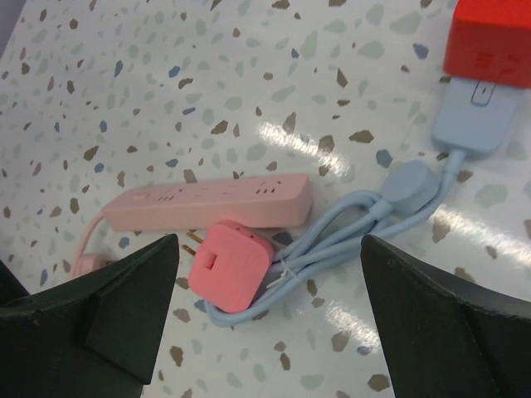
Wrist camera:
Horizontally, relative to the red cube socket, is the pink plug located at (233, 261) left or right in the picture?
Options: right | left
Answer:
left
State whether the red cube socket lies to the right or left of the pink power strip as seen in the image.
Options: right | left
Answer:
right
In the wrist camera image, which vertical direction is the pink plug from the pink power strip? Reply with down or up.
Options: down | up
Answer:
down
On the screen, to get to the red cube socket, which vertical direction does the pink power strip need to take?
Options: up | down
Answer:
up
